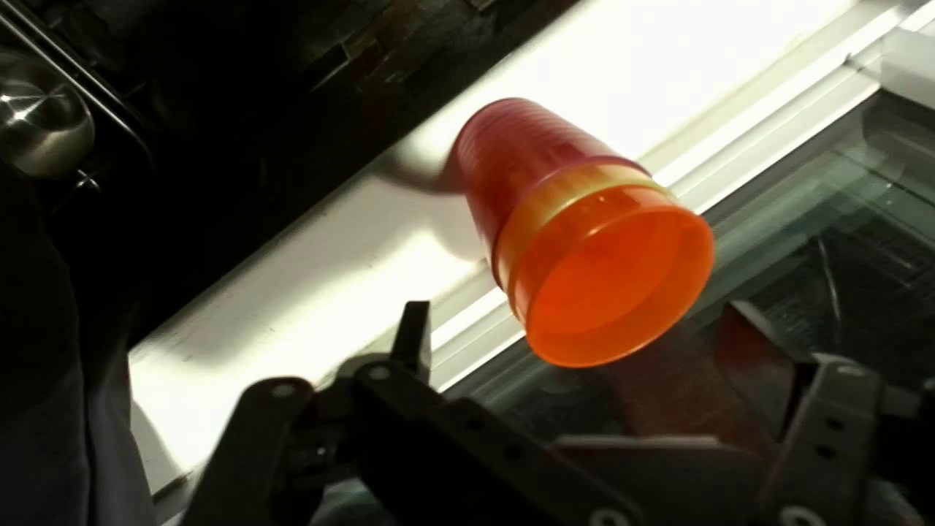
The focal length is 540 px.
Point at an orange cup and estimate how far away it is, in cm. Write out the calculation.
Position in the image: (602, 250)
Endpoints: (508, 298), (625, 159)
Span in pixels = √((625 − 508)² + (298 − 159)²) = 182 px
Real span ≈ 6.4 cm
Distance from the camera = focal length × real span ÷ span in pixels = 540 × 6.4 ÷ 182 = 19.0 cm
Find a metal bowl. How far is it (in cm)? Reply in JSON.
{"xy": [47, 125], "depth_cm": 37.6}
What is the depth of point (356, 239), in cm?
29.5
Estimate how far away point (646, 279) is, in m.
0.193
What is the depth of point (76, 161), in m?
0.378
